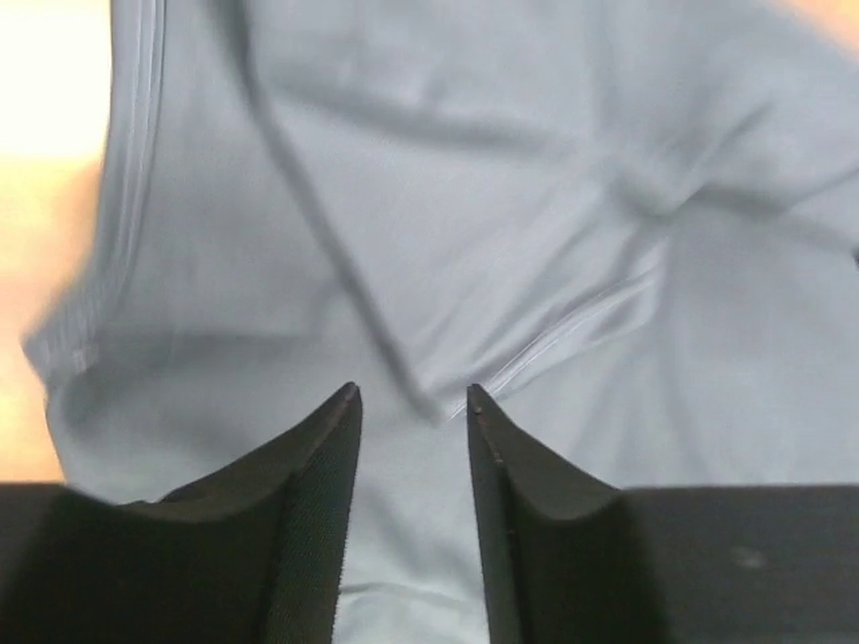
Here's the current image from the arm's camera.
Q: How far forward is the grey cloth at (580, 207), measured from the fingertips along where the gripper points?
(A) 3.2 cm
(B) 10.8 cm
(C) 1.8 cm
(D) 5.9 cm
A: B
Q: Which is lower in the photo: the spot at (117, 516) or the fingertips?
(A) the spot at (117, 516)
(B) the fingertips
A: A
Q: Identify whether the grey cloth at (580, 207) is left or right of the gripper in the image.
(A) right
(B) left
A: A
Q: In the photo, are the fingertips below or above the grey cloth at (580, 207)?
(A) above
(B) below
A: B
